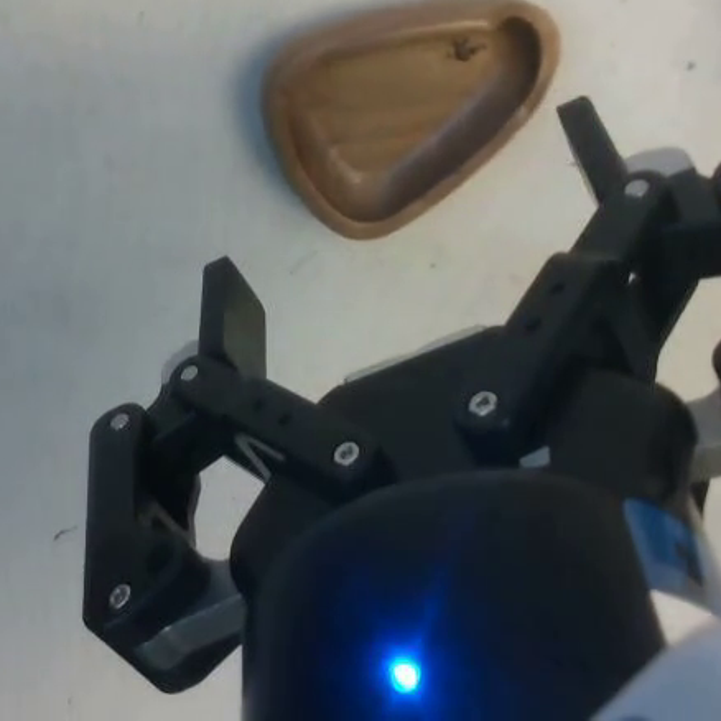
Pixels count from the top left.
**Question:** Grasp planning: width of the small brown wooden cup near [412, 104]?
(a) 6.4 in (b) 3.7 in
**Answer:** b

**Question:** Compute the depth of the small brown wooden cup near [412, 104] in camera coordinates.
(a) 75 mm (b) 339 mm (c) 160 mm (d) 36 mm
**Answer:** b

